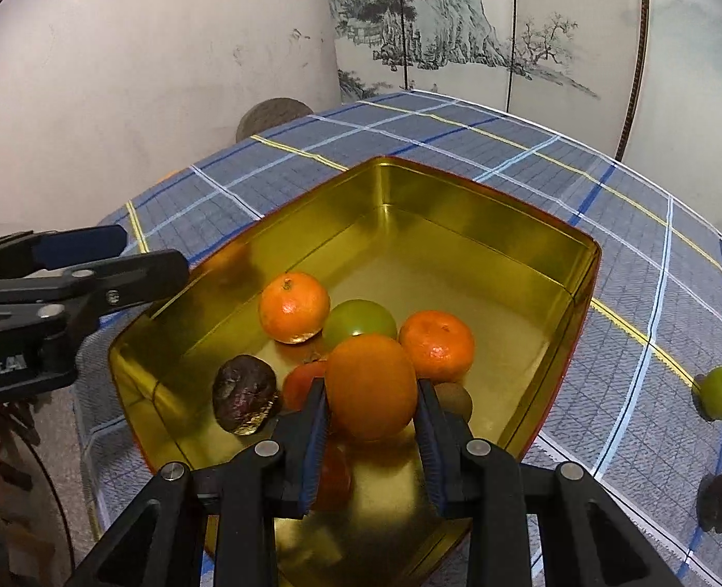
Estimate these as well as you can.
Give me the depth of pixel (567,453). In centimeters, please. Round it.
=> 12 centimeters
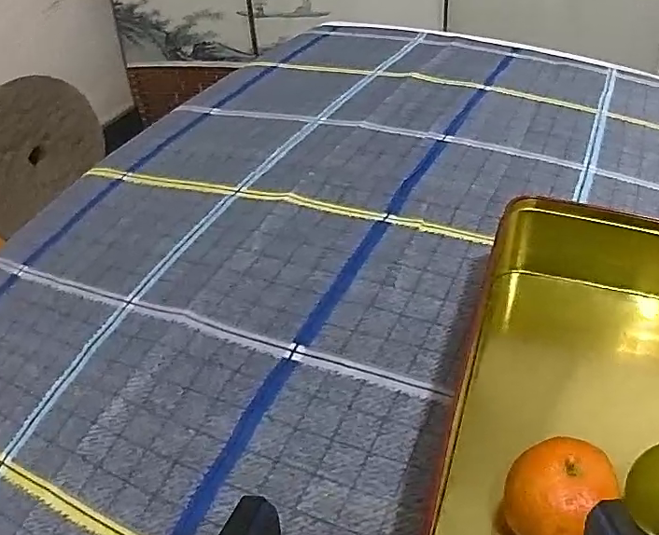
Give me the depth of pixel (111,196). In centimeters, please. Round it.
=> 39 centimeters
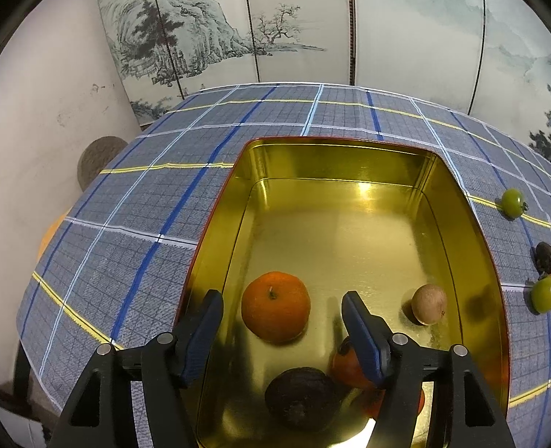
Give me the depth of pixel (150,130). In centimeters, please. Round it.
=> 39 centimeters
